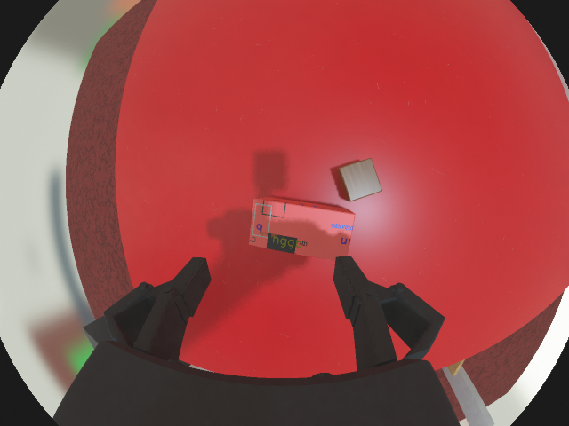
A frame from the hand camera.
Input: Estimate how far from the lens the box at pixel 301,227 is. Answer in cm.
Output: 16.2 cm
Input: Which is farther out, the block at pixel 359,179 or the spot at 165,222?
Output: The spot at 165,222
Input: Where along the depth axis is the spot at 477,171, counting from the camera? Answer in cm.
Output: 16.0 cm
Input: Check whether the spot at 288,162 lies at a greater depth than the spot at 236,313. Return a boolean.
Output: False
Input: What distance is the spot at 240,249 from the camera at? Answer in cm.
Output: 23.4 cm
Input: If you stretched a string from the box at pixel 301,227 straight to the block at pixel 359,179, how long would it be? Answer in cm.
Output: 6.9 cm
